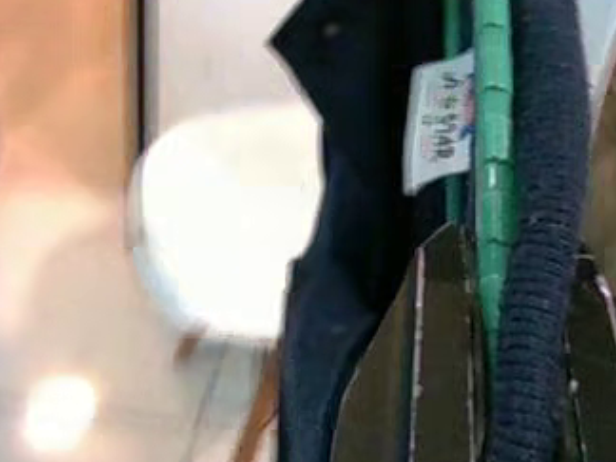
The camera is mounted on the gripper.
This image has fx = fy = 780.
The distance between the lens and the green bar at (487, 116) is 8.6 centimeters.
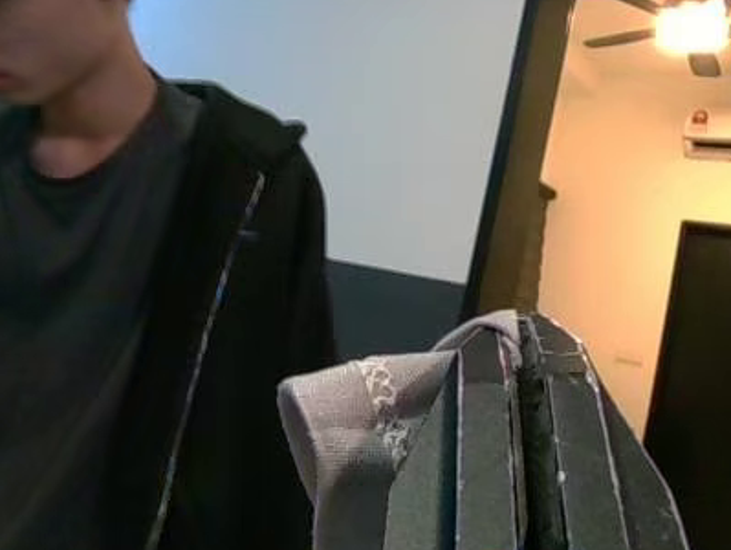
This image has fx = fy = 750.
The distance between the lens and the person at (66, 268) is 68.4 centimeters.
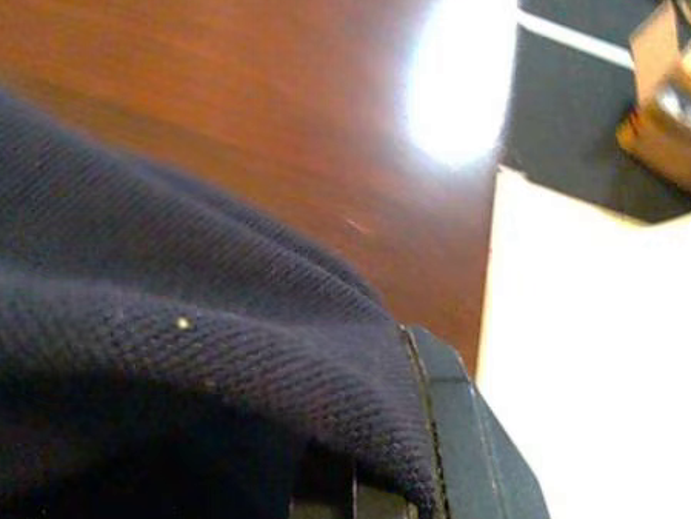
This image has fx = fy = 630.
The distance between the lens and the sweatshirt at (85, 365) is 6.1 centimeters.
